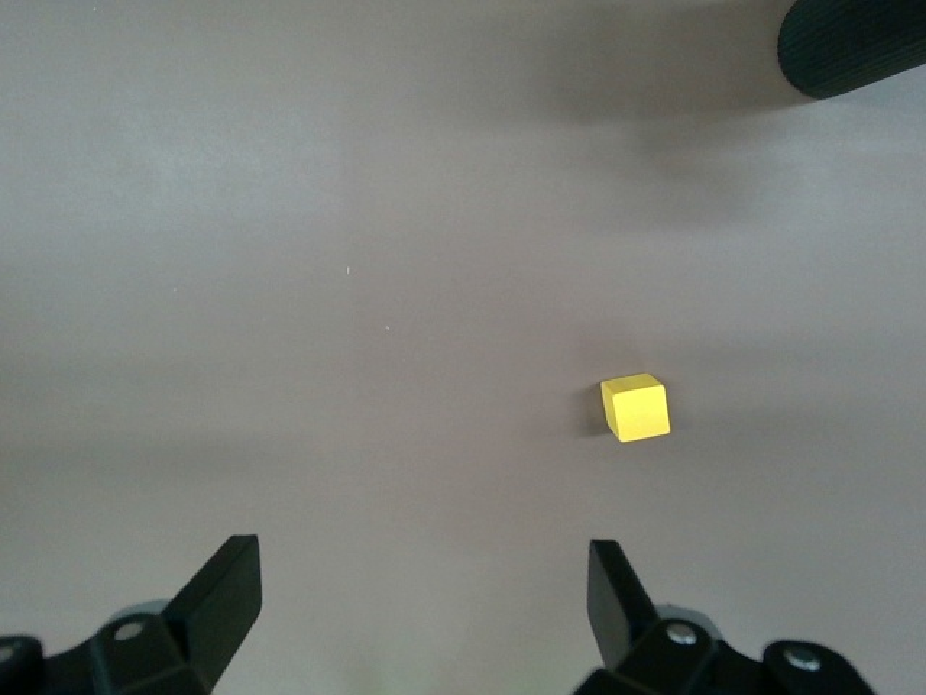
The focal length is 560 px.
Operator: Find the cube. Give the pixel, then the depth in centimetres. (Use absent if it's out of view.)
Robot: [637, 406], 52.8 cm
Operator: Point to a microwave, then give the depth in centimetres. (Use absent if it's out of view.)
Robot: absent
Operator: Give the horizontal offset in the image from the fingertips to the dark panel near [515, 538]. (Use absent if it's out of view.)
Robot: absent
